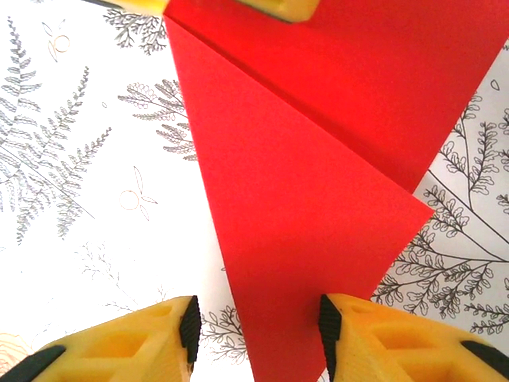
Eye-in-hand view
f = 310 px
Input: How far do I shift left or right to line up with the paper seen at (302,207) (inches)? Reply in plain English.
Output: 0.6 inches to the right to line up with the paper seen at (302,207).
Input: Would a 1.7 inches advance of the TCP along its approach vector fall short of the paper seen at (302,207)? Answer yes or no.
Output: No.
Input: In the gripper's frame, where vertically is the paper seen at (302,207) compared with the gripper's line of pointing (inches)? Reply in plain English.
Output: Offset is 0.9 inches up.
